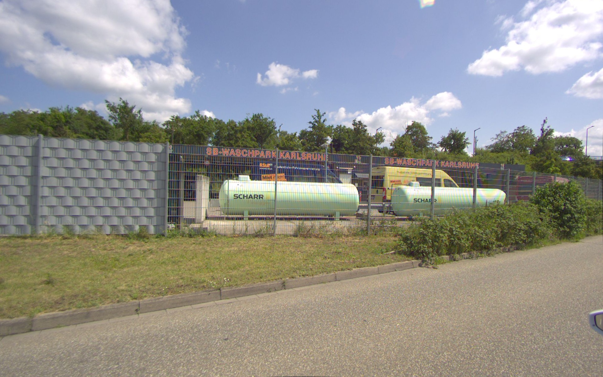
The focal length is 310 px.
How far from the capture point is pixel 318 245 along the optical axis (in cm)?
670

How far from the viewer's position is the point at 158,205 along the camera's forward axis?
7118 mm

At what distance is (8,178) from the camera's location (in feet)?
21.2

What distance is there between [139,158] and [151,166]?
31cm

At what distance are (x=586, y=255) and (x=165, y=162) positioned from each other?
34.0 ft

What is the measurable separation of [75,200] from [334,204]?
7968 mm

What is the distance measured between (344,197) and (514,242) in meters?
5.51

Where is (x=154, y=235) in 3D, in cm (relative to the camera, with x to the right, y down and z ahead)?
(-339, 97, 701)

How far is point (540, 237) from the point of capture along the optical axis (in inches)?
387

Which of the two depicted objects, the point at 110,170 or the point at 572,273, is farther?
the point at 110,170

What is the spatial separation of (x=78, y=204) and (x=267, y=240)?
13.7 feet

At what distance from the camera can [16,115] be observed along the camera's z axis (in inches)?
2751

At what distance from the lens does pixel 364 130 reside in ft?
182

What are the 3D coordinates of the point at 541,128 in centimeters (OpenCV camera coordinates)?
(5986, -1498, 7782)

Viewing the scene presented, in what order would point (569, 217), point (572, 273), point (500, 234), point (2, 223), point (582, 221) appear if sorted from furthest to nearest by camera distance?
point (582, 221) → point (569, 217) → point (500, 234) → point (2, 223) → point (572, 273)

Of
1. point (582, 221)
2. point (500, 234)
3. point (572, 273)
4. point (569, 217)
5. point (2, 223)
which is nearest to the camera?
point (572, 273)

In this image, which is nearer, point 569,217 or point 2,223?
point 2,223

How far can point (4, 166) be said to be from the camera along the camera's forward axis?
21.1ft

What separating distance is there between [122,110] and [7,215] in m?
52.3

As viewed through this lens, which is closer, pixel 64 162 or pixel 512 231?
pixel 64 162

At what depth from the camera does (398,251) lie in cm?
684

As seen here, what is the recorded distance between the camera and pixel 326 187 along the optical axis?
11.8m

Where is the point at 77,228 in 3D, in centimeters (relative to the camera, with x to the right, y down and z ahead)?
(-492, 79, 673)
